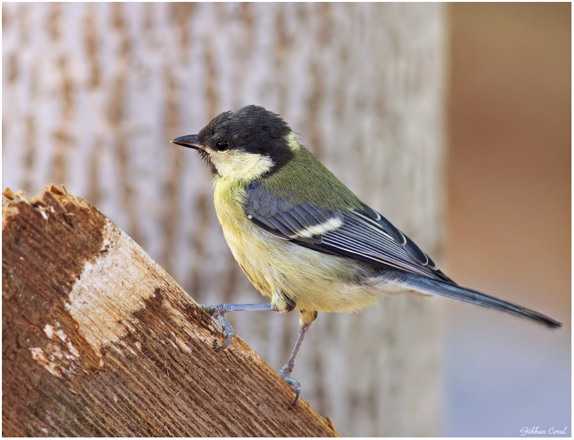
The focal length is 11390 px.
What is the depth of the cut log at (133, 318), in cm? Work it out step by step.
Opposite edges: (2, 432), (340, 434)
True size ≈ 10.4 cm
Size in the image = √((340 − 2)² + (434 − 432)²) = 338 px
Distance = focal length × true size ÷ size in the image = 11390 × 10.4 ÷ 338 = 350.5 cm
